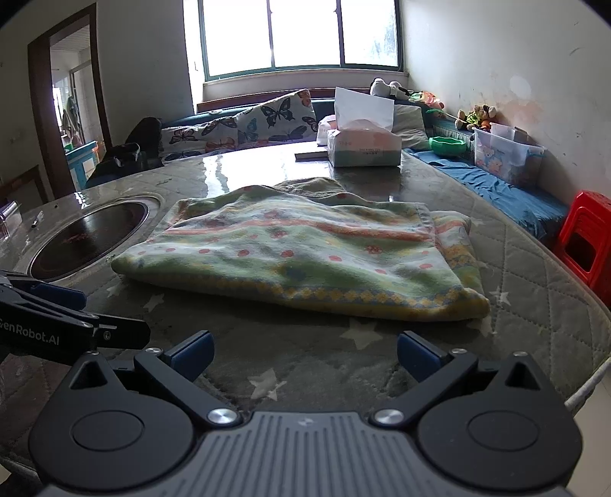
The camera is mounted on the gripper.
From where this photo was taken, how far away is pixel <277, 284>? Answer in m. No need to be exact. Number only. 0.19
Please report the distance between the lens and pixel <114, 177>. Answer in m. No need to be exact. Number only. 1.32
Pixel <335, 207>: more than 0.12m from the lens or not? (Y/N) Y
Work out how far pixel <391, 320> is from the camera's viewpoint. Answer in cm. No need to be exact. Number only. 18
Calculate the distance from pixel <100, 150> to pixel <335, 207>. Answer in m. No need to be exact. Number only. 4.39
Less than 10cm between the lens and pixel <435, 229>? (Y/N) N
